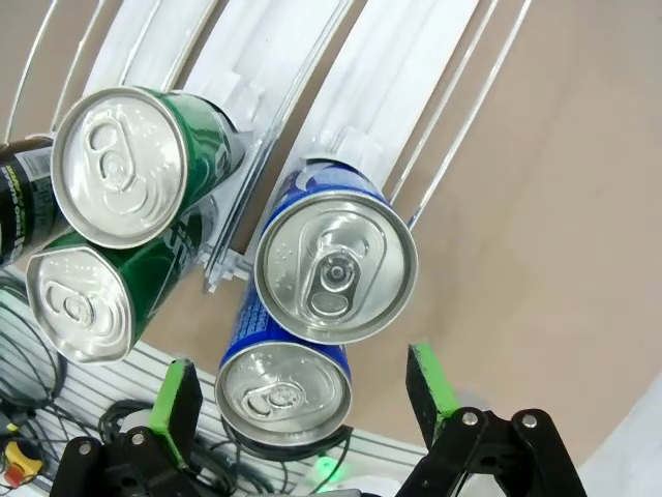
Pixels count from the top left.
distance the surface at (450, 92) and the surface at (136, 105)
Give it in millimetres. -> 201mm.
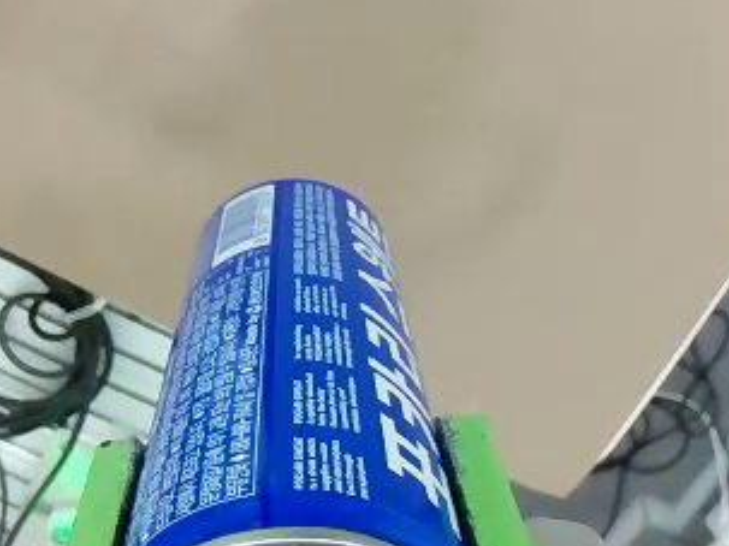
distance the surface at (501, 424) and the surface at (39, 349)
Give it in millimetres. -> 343mm.
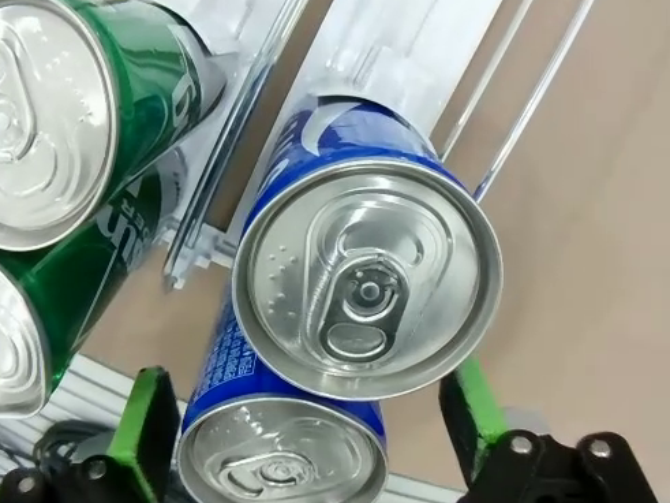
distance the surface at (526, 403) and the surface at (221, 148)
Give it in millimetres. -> 236mm.
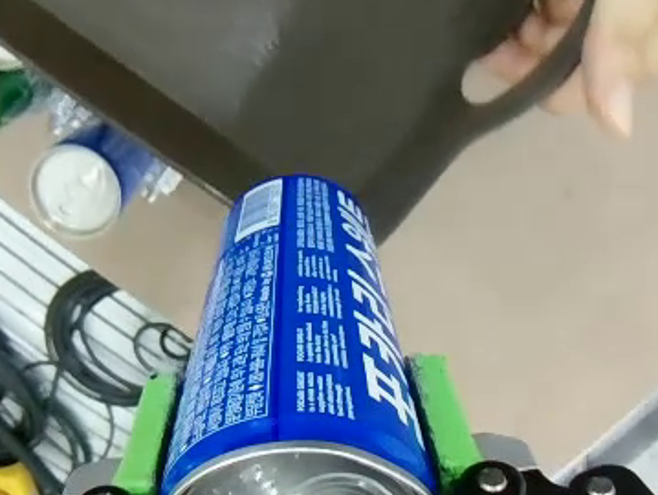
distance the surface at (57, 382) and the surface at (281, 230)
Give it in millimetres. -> 649mm.
